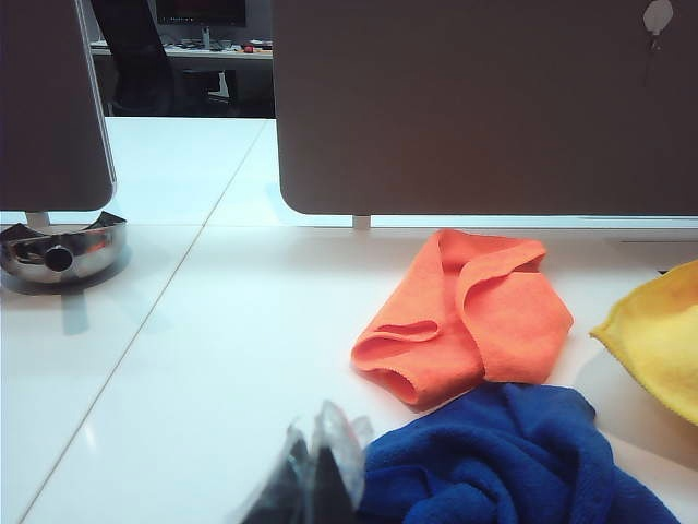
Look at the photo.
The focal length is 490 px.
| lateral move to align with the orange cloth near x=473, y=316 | right by 102 millimetres |
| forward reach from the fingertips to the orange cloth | 271 millimetres |
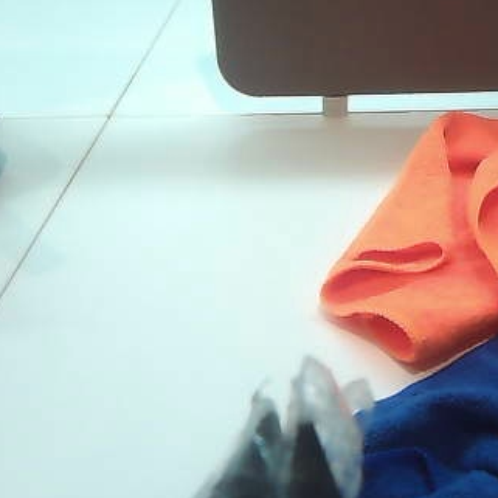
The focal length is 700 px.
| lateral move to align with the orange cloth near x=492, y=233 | right by 88 millimetres |
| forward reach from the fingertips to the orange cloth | 275 millimetres |
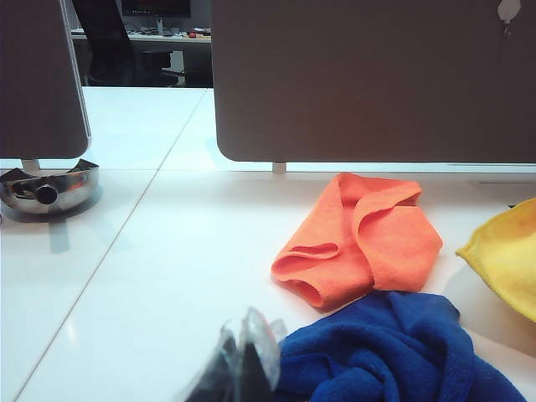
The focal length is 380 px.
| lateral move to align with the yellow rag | right by 212 millimetres |
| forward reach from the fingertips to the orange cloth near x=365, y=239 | 272 millimetres |
